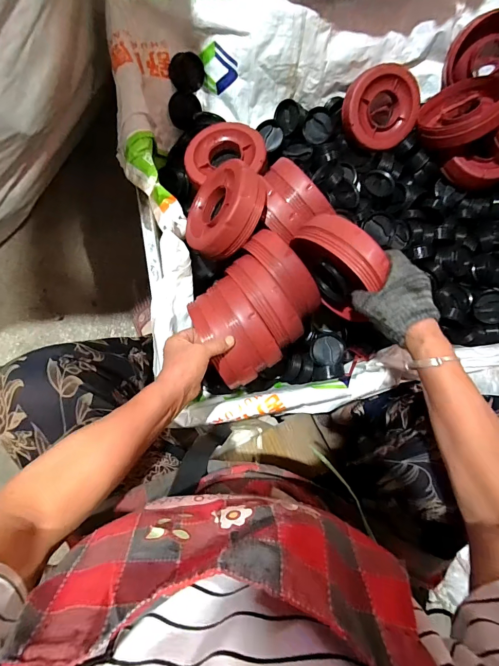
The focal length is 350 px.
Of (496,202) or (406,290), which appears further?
(496,202)

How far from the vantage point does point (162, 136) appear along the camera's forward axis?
73.9cm

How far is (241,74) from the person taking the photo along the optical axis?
2.422ft

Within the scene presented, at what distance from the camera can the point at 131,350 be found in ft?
1.952

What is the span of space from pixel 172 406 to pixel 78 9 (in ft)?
2.479

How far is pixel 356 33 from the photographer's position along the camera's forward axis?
73.5 cm

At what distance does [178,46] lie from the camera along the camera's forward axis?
721 millimetres

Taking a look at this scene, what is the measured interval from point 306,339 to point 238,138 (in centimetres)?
41.7

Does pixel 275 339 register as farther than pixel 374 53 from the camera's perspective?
No

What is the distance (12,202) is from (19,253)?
144 millimetres

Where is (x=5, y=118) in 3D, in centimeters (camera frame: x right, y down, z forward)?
(-37.5, -33.0, 54.0)

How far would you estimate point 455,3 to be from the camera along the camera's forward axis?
28.64 inches

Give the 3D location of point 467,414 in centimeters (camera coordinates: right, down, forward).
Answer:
(22.1, 8.3, 35.6)

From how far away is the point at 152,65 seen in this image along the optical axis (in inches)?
27.69

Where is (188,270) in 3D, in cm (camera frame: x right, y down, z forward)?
(-10.6, -10.7, 60.3)

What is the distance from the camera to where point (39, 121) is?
60.6 cm

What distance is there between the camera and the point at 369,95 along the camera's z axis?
0.766m

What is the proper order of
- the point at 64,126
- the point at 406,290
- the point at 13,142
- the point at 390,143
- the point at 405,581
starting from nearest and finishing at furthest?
the point at 405,581 → the point at 406,290 → the point at 13,142 → the point at 64,126 → the point at 390,143

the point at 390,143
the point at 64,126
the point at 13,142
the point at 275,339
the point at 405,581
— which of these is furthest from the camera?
the point at 390,143

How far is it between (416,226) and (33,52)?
2.492 ft

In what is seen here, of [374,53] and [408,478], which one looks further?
[374,53]

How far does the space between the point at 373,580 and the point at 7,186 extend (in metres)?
0.810

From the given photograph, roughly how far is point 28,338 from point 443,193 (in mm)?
1002
